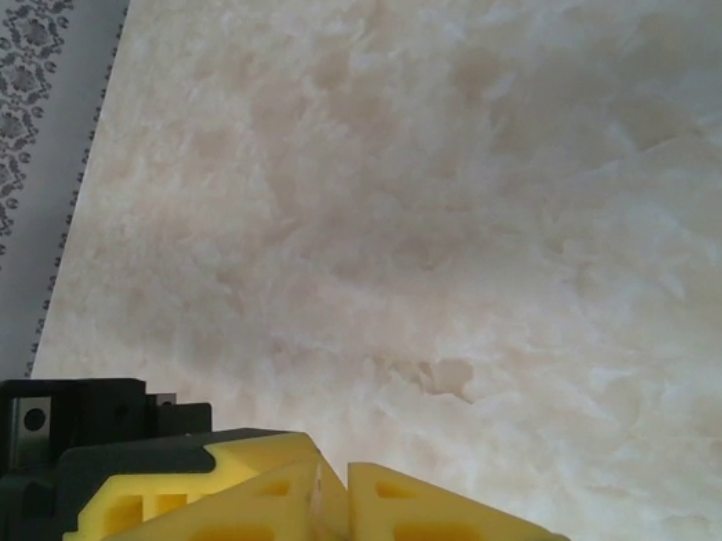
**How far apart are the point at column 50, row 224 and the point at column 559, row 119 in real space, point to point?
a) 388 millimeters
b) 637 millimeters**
b) 637 millimeters

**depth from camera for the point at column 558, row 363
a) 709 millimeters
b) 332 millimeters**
b) 332 millimeters

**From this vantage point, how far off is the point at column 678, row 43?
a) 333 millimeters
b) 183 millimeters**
a) 333 millimeters

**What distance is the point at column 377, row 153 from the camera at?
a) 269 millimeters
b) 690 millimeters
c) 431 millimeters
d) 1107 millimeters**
c) 431 millimeters

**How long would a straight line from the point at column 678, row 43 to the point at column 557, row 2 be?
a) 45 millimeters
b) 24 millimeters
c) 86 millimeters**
c) 86 millimeters

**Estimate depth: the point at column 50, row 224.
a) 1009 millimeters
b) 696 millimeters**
b) 696 millimeters

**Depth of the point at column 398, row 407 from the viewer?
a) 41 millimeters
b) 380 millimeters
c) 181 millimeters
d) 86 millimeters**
b) 380 millimeters

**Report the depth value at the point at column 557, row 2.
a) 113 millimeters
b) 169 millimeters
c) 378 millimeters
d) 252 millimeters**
c) 378 millimeters

